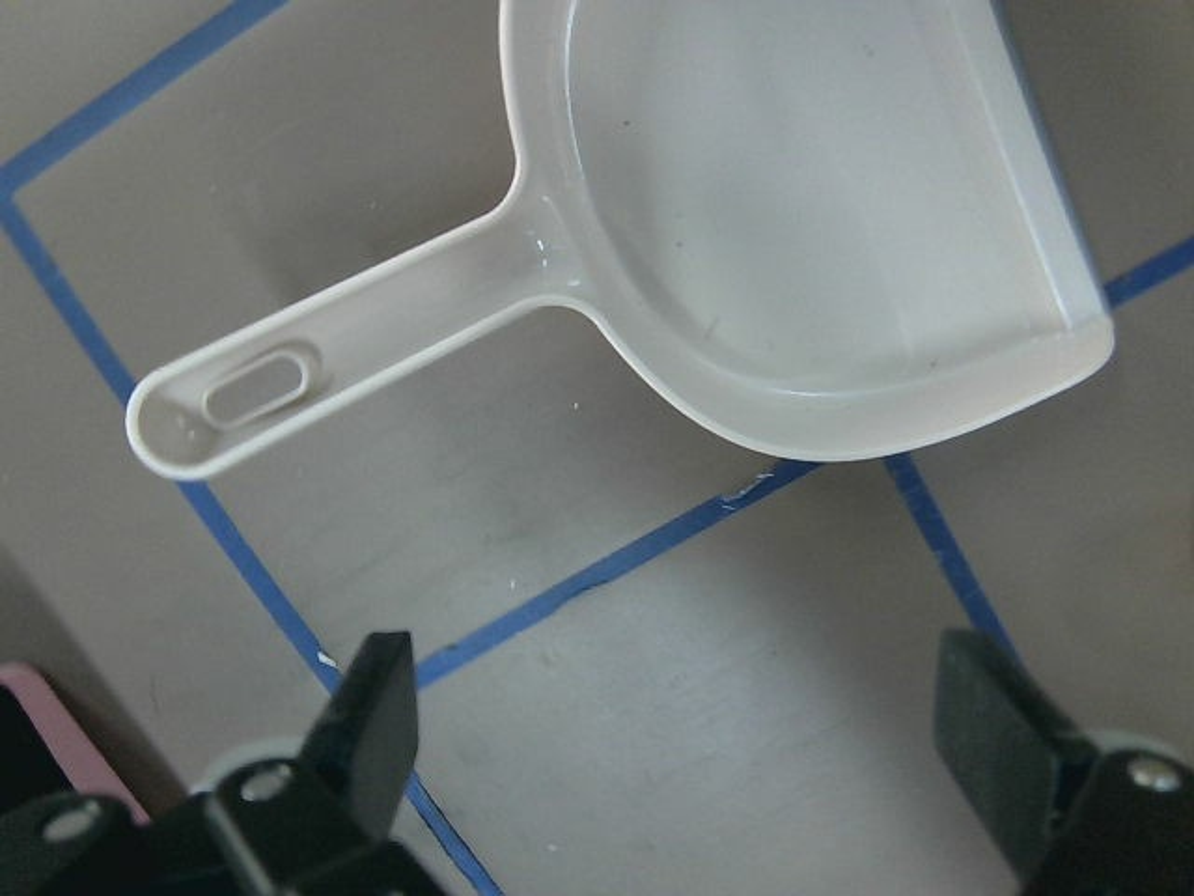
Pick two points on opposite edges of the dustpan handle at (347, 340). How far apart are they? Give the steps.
Physical size ~ 14.7 cm
Edges: (133, 448), (555, 237)
Size in pixels = sqrt((555 - 133)**2 + (448 - 237)**2) = 472 px
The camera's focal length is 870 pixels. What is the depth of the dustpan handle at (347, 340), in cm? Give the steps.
Distance = focal length * physical size / size in pixels = 870 * 14.7 / 472 = 27.1 cm
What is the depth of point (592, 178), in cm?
31.7
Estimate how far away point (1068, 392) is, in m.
0.332
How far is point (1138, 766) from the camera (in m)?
0.098
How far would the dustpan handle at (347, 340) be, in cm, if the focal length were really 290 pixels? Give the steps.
Distance = focal length * physical size / size in pixels = 290 * 14.7 / 472 = 9.0 cm
